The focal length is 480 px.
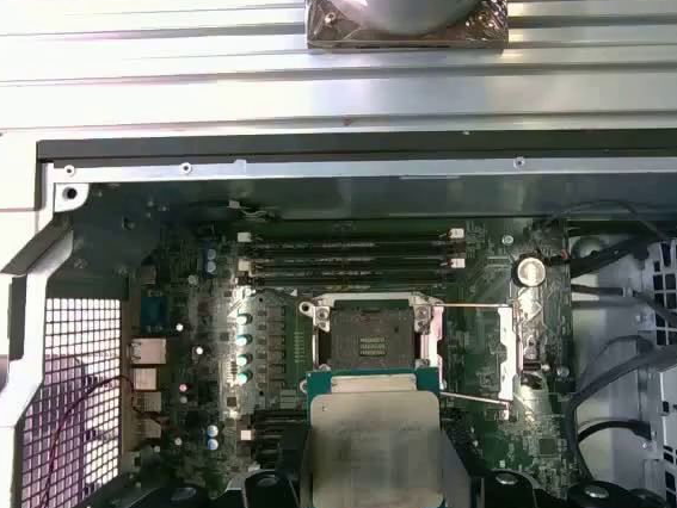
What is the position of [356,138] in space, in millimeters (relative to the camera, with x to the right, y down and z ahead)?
(7, -47, 196)

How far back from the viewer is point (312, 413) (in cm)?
15.5

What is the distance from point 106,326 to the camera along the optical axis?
29.1 cm

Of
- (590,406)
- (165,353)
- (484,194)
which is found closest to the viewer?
(484,194)

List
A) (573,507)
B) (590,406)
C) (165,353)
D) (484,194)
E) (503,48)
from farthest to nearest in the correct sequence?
(503,48) > (590,406) > (165,353) > (484,194) > (573,507)

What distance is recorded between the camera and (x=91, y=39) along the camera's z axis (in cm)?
39.2

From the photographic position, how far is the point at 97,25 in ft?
1.29

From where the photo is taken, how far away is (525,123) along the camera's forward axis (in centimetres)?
36.5

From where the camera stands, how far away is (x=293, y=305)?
0.34 meters

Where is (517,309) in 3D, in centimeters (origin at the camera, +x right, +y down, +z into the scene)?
(12.7, 3.9, 33.2)

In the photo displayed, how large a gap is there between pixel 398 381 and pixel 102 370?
202 mm

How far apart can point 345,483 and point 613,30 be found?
0.40 m

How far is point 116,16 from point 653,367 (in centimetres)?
46.3

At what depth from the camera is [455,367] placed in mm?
331

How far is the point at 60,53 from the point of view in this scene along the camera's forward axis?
0.39 m

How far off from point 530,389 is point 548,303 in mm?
62

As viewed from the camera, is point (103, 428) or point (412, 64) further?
point (412, 64)

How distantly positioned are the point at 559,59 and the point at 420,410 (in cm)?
33.2

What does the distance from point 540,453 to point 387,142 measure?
0.26 m

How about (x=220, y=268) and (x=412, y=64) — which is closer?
(x=220, y=268)

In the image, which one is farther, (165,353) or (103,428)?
(165,353)

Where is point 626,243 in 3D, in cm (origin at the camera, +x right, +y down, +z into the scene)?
(21.1, -0.7, 34.1)

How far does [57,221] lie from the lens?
0.21 metres
